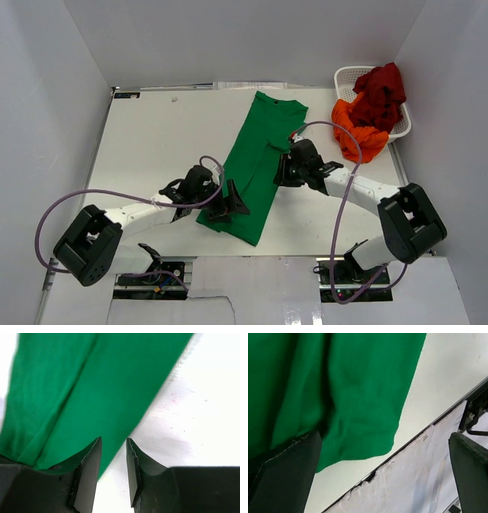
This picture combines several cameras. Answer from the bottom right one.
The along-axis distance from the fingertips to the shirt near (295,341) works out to 0.03 meters.
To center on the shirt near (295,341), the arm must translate left.
